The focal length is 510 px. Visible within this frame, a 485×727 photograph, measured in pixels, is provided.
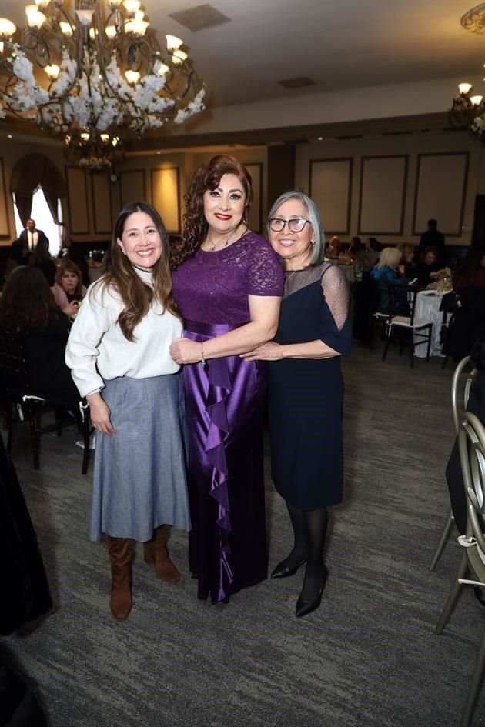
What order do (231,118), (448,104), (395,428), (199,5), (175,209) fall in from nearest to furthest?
1. (395,428)
2. (199,5)
3. (448,104)
4. (231,118)
5. (175,209)

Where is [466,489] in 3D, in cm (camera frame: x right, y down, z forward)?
(68, 38, 154)

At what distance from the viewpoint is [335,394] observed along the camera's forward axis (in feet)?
6.16

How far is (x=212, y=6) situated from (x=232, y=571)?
4.95 metres

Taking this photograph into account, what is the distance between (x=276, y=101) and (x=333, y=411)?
26.3ft

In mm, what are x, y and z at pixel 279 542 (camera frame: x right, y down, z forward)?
(184, 885, 2502)

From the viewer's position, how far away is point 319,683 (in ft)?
5.63

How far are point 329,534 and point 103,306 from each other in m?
1.67

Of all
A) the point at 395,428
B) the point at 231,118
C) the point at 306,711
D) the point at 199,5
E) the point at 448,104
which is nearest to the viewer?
the point at 306,711

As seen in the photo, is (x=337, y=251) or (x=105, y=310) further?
(x=337, y=251)

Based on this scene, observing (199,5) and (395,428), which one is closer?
(395,428)

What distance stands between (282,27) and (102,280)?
478 cm

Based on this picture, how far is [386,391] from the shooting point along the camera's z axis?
4.90 metres

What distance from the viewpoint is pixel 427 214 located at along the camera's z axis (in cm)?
1079

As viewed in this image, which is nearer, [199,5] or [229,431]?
[229,431]

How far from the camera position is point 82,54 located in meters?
4.13

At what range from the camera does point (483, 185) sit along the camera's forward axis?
1018cm

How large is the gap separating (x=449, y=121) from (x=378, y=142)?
4.20 m

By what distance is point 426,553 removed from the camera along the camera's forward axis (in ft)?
8.00

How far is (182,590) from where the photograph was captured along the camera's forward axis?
7.08 ft

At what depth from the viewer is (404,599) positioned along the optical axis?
212cm

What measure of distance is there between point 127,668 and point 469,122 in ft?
22.9

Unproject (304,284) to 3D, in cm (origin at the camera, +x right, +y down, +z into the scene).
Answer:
(22, -28, 176)
